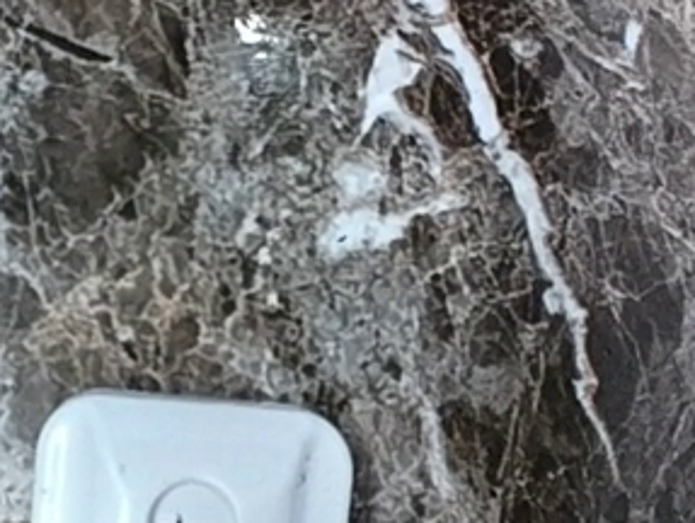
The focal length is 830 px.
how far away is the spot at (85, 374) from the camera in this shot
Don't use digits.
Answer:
Thirteen centimetres.
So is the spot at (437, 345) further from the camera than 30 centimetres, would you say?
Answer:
No.
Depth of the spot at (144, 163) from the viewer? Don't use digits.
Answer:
Fourteen centimetres.
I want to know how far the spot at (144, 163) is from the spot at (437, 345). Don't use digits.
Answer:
Six centimetres.
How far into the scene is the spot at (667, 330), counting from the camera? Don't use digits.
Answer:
Sixteen centimetres.
